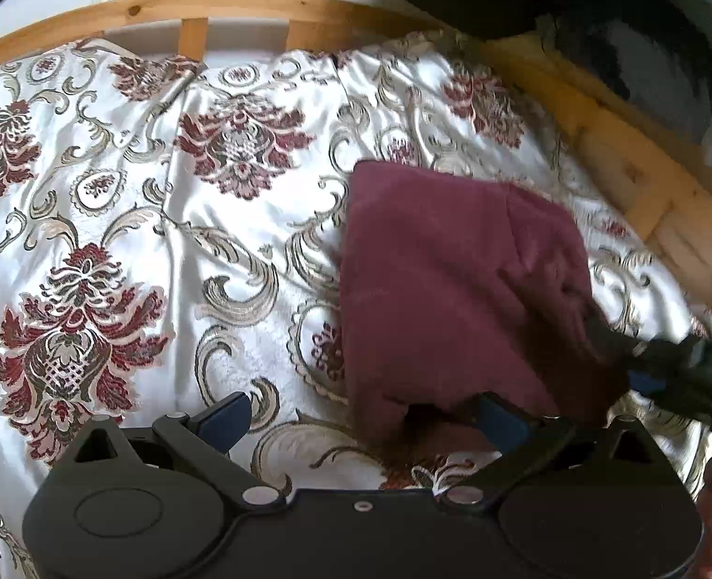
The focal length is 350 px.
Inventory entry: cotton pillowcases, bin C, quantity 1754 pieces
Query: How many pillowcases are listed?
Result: 1754 pieces
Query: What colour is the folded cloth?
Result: The folded cloth is maroon.
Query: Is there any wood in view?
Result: Yes, there is.
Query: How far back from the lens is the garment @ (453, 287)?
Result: Around 19.9 cm.
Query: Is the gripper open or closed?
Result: Open.
